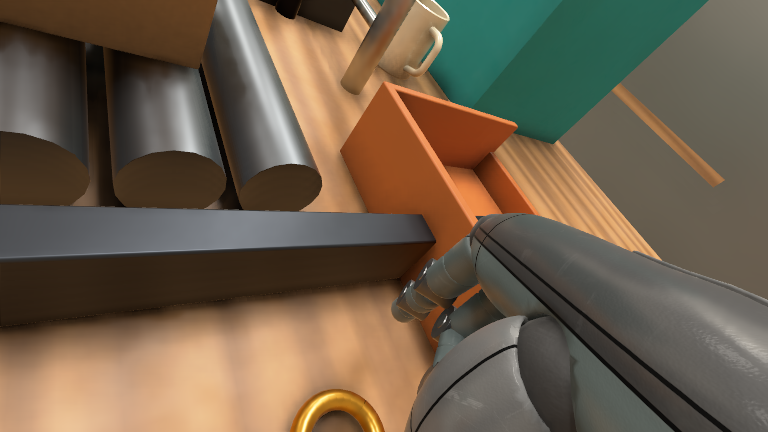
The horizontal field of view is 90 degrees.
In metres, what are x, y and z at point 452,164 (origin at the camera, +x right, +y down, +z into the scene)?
(0.088, -0.066, 0.495)

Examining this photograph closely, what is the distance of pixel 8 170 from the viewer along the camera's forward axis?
0.182 m

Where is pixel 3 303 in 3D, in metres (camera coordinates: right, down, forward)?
(-0.158, 0.036, 0.160)

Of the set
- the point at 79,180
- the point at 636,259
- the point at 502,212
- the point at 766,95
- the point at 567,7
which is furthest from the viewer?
the point at 766,95

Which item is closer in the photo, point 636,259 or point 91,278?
point 636,259

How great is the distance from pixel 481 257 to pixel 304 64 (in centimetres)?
43.1

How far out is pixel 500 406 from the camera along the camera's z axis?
79mm

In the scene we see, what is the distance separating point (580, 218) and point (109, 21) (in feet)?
2.218

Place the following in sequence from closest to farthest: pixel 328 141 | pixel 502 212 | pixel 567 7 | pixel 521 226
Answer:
pixel 521 226
pixel 328 141
pixel 502 212
pixel 567 7

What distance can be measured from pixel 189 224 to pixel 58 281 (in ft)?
0.181

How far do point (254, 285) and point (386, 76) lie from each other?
45.6 centimetres

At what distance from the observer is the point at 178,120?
226mm

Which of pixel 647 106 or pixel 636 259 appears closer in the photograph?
pixel 636 259

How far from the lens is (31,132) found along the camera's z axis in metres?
0.174

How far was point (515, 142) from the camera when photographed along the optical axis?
0.737m

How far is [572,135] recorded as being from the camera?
156.4cm

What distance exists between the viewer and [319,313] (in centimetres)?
26.5

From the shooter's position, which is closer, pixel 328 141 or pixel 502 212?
pixel 328 141

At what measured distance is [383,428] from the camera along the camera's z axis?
226 millimetres

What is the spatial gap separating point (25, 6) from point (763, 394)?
1.012 feet

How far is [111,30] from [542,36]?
1.815 feet

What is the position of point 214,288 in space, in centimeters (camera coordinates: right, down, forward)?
(-9.6, 4.1, 21.9)

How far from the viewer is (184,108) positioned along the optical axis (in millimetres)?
234
